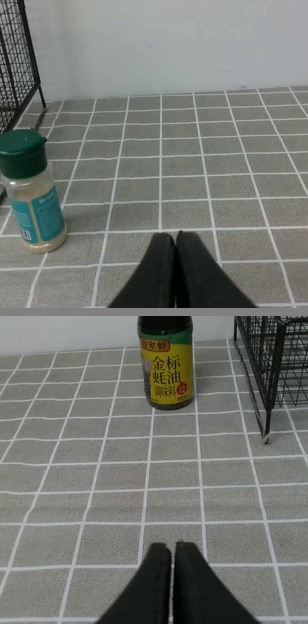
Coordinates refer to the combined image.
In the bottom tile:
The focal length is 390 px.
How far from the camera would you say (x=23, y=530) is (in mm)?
318

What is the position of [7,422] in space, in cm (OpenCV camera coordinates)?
(-16.4, -5.3, 43.9)

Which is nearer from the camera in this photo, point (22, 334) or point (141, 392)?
point (141, 392)

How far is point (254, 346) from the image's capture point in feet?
1.369

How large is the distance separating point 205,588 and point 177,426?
1.095 ft

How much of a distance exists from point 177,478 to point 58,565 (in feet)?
0.420

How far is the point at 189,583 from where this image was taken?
8.9 cm

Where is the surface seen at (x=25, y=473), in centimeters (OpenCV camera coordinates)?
(-12.2, 0.3, 37.1)

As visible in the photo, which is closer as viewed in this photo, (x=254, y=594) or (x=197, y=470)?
(x=254, y=594)

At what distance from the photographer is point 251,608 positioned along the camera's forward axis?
0.251 meters

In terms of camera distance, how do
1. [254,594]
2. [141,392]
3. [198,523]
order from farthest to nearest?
[141,392] → [198,523] → [254,594]

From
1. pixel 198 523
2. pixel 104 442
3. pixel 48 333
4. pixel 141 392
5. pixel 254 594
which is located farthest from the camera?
pixel 48 333

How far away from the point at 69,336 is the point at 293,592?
45.6 cm

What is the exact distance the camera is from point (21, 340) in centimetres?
55.9

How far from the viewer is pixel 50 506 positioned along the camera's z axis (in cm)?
33.6

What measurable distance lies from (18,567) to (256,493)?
0.200 metres

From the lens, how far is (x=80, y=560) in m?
0.291

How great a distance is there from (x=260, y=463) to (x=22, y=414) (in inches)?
10.72

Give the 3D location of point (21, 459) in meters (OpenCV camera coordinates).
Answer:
(-0.131, -0.010, 0.387)

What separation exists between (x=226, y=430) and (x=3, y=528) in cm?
23.2

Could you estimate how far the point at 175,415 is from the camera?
42.7 cm

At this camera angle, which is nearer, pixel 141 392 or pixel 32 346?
pixel 141 392

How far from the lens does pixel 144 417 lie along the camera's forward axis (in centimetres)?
42.8
